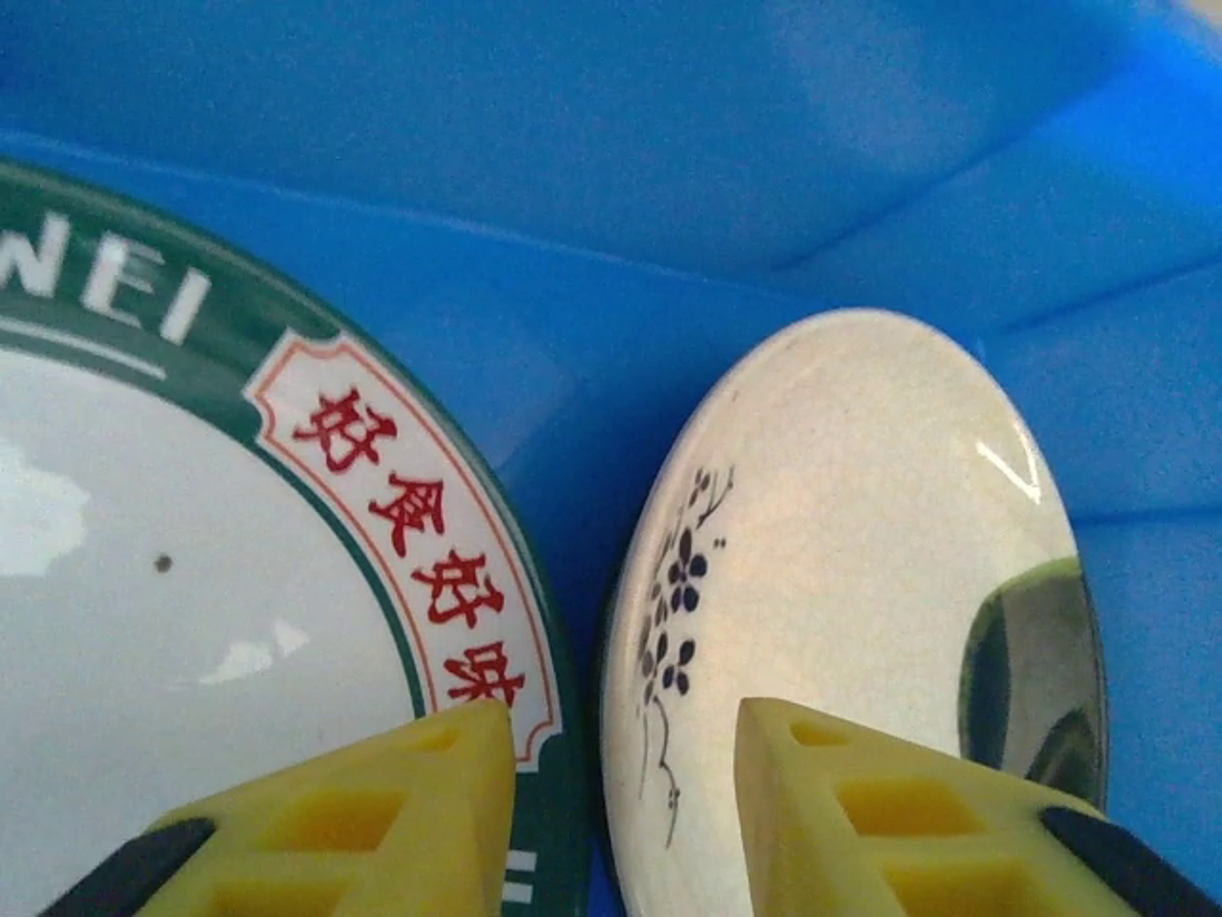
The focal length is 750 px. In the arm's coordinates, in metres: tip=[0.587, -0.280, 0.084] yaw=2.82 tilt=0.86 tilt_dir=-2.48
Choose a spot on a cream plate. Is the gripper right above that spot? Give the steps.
Cream plate: pixel (860, 574)
Where the gripper would land: (511, 714)
Gap right in the image ≈ 0.079 m
Gap up in the image ≈ 0.025 m
Image right, in the arm's axes = (cos(yaw), sin(yaw)) = (cos(2.82), sin(2.82)) = (-0.949, 0.316)
Image up, in the arm's axes = (-sin(yaw), cos(yaw)) = (-0.316, -0.949)
Move = gap right * image right + gap up * image up = 0.079 * (-0.949, 0.316) + 0.025 * (-0.316, -0.949) = (-0.083, 0.001) m
New position = tip + move = (0.587, -0.280) + (-0.083, 0.001) = (0.504, -0.279) m
Length of the move = sqrt((-0.083)^2 + 0.001^2) = 0.083 m
Lined up (within 0.02 m)? 0.083 >= 0.02, so no
